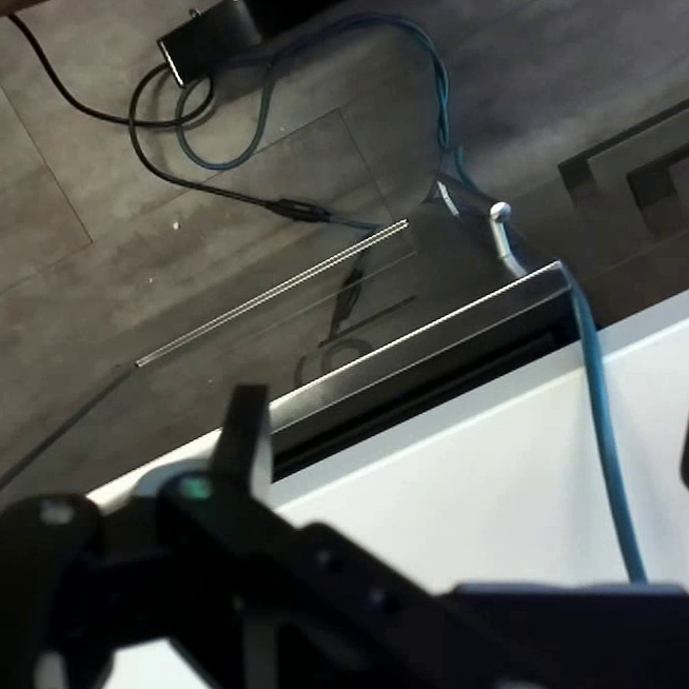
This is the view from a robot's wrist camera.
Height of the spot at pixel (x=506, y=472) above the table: 0 inches
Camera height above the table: 15 inches
